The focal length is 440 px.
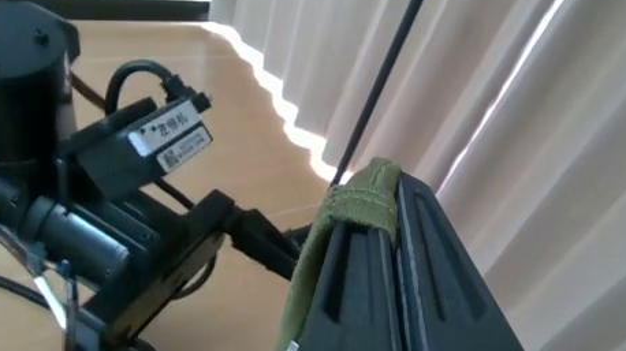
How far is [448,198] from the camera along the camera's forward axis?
103.3cm

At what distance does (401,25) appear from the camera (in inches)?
37.99

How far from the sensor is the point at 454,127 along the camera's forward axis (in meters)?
0.94

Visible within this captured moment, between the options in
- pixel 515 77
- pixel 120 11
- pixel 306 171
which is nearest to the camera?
pixel 515 77

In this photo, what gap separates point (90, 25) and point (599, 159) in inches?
70.80

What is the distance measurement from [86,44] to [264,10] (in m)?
0.67

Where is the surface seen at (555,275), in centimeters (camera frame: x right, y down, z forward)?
(49.4, 20.3, 84.1)

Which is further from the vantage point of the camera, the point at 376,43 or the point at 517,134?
the point at 376,43

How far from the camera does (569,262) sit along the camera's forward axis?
0.81 meters

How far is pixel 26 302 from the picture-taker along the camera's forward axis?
3.054ft

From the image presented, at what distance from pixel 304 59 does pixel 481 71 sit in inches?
27.04

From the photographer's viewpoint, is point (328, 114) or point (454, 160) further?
point (328, 114)

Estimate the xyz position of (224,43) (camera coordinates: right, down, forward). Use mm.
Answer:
(-358, -546, 1907)

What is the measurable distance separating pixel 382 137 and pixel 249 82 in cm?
74.4

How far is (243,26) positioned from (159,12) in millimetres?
449

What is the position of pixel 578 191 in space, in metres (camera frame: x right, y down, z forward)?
(0.500, 0.030, 0.781)

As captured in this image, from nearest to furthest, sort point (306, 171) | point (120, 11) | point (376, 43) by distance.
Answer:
point (376, 43) → point (306, 171) → point (120, 11)

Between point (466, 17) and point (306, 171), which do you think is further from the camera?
point (306, 171)

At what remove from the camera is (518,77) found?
812 mm

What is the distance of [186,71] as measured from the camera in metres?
1.71

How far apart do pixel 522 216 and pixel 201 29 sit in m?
1.56

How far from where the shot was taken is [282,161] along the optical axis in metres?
1.46

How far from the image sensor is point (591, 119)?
2.373ft
